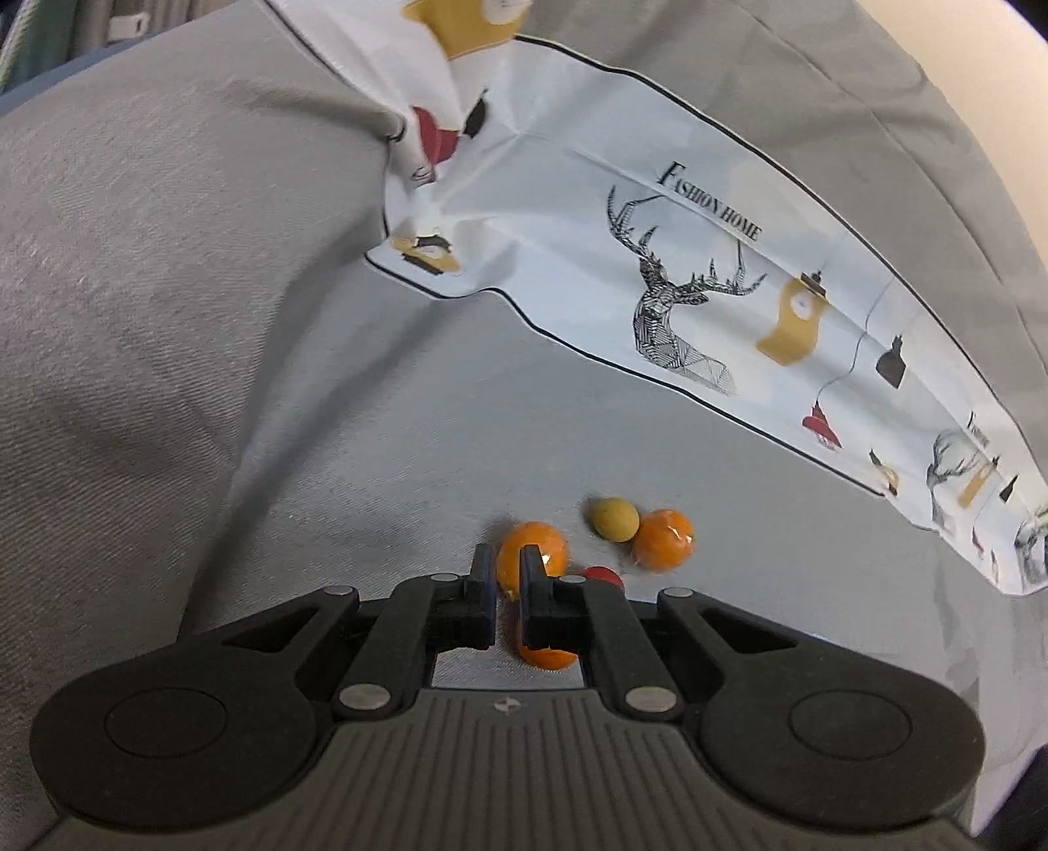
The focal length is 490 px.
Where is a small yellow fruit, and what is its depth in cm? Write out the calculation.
Pixel: (613, 519)
Edge pixels: (587, 520), (639, 520)
Size in the image = 639 - 587 = 52 px
Physical size ~ 3.2 cm
Depth = focal length * physical size / size in the image = 490 * 3.2 / 52 = 30.2 cm
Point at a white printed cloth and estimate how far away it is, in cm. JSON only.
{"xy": [721, 295], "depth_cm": 45.2}
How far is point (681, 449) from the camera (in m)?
0.369
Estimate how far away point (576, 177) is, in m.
0.398
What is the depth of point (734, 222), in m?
0.419
